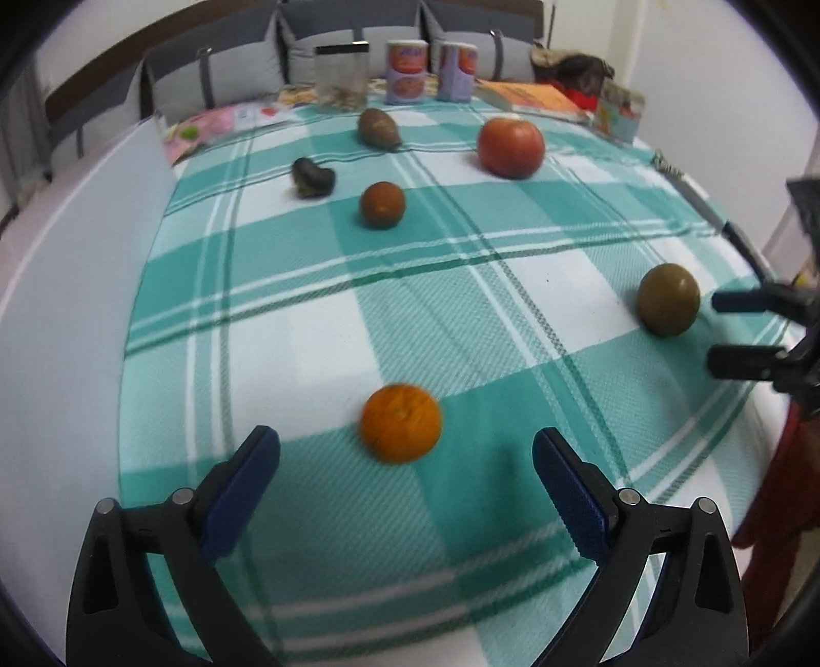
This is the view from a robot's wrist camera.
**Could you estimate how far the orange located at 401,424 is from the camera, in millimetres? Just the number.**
112

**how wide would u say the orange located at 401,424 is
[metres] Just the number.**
0.032

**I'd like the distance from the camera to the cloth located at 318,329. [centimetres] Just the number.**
16.2

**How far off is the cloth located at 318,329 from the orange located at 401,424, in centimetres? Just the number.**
7.6

